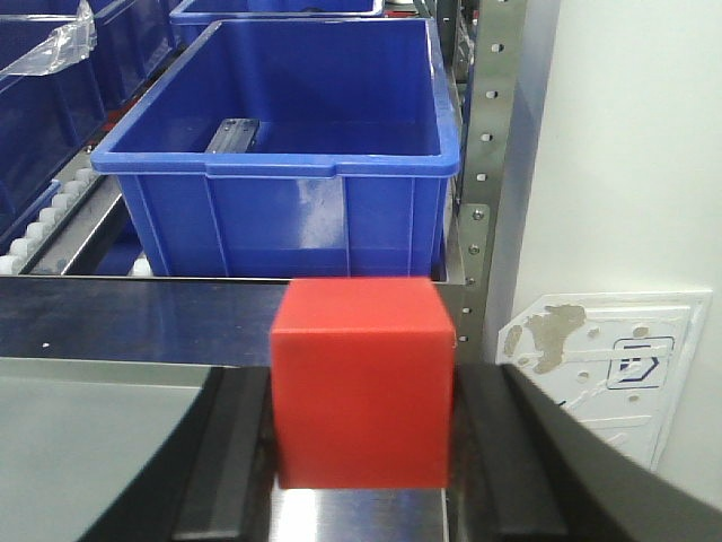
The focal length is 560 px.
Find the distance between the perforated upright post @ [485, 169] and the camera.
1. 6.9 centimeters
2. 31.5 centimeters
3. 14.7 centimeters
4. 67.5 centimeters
4
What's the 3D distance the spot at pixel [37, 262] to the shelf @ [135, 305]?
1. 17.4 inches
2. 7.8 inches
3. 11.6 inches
2
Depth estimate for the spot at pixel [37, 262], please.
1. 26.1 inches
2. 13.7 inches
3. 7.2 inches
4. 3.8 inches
1
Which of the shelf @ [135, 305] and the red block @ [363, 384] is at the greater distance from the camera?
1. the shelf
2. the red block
1
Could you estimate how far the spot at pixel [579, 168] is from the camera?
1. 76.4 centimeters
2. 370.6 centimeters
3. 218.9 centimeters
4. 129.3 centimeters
1
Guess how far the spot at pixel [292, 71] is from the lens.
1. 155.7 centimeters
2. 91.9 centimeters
2
